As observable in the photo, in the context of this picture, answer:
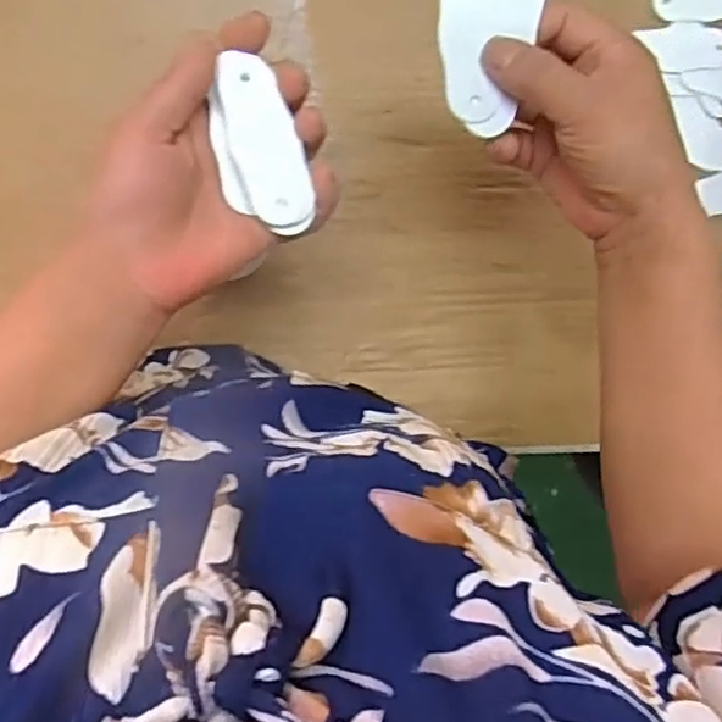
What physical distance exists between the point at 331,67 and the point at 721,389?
32.6 centimetres

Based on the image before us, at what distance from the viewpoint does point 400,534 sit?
0.23 meters

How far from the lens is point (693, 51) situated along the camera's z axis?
0.53 m

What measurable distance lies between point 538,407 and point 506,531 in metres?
0.30

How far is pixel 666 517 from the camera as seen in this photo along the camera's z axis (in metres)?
0.36

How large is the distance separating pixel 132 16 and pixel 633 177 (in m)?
0.35

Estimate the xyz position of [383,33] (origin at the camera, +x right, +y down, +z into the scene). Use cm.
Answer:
(1.5, -22.4, 51.8)

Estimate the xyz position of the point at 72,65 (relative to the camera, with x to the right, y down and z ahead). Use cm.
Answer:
(-19.4, -19.9, 50.9)

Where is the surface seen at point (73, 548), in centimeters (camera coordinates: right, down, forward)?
(-8.4, 5.5, 22.6)

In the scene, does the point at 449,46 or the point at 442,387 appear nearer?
the point at 449,46

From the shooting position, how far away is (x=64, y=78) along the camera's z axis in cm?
51.0

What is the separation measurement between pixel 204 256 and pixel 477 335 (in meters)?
0.27

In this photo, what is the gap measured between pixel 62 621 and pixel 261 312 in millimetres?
344

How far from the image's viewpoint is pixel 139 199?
32.2 cm

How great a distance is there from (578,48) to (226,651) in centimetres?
30.7

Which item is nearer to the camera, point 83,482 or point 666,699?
point 666,699

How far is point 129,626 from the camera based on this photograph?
0.659ft

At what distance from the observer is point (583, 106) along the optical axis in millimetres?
334

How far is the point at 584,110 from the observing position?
33.4 centimetres

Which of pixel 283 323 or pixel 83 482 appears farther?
pixel 283 323

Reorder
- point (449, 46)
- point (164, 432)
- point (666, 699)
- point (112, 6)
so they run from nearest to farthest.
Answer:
point (666, 699), point (164, 432), point (449, 46), point (112, 6)

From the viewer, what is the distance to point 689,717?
0.21 meters

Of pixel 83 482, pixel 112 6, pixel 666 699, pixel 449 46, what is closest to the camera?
pixel 666 699
